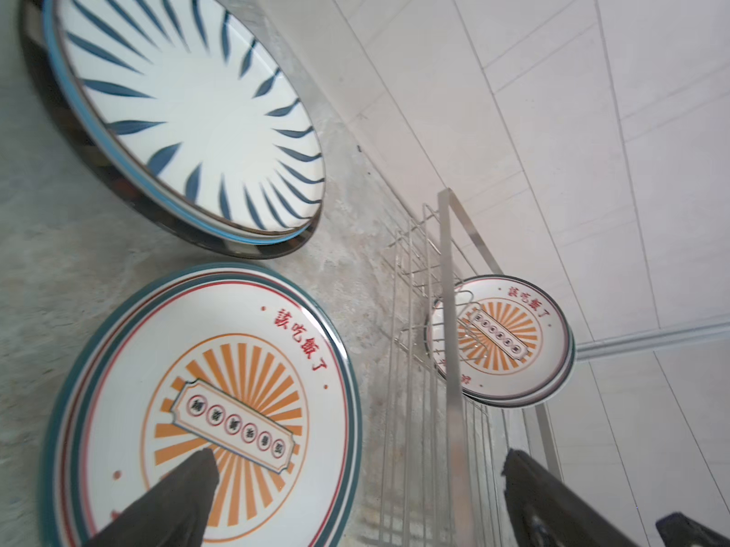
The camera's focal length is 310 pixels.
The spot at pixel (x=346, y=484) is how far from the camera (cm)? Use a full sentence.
From the viewpoint of this photo, the spot at pixel (x=346, y=484) is 22.7 cm away.
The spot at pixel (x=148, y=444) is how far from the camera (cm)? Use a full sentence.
From the viewpoint of this photo, the spot at pixel (x=148, y=444) is 15.0 cm away.
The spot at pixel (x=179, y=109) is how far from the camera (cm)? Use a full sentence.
From the viewpoint of this photo, the spot at pixel (x=179, y=109) is 22.2 cm away.
